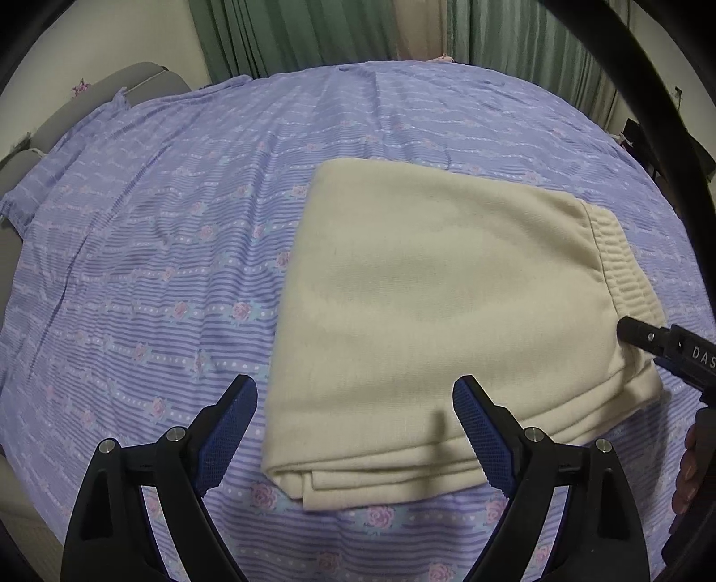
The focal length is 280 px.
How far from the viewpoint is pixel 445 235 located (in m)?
0.181

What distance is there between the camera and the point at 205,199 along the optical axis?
0.292 metres

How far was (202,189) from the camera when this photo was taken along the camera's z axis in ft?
1.010

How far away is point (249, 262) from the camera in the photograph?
0.792 feet

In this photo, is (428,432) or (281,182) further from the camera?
(281,182)

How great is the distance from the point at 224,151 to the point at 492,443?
0.484 m

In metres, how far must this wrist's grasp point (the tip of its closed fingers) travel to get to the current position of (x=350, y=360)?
0.016

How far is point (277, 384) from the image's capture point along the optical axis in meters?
0.147

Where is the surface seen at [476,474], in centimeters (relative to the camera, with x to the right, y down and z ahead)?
(6.9, 9.6, 12.1)

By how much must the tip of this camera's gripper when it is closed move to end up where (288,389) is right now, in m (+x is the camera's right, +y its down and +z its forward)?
(-0.035, 0.013, 0.013)

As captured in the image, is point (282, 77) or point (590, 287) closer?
point (590, 287)

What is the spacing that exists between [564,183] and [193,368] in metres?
0.467

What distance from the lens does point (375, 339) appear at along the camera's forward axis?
0.499 ft

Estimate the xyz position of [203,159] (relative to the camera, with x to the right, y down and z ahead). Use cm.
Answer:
(-24.8, -23.9, 36.4)

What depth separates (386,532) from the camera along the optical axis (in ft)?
0.406

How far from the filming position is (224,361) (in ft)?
0.641

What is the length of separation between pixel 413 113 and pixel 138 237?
46.0 centimetres

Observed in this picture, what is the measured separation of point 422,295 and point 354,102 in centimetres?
44.0

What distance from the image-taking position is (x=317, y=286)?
17.0 cm

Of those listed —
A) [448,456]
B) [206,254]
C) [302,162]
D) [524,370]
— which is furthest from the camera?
[302,162]

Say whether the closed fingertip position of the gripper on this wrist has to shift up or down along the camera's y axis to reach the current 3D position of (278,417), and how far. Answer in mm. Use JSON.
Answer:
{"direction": "down", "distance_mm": 28}

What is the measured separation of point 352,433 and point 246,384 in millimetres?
63

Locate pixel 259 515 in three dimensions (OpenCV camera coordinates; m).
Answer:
(-0.063, 0.142, 0.136)

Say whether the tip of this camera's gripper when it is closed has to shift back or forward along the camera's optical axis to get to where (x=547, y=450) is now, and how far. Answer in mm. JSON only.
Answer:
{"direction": "back", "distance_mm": 73}

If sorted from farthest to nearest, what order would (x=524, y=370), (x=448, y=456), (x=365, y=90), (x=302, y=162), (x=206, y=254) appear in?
1. (x=365, y=90)
2. (x=302, y=162)
3. (x=206, y=254)
4. (x=524, y=370)
5. (x=448, y=456)

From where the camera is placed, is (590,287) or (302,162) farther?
(302,162)

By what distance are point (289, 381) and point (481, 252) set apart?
0.151m
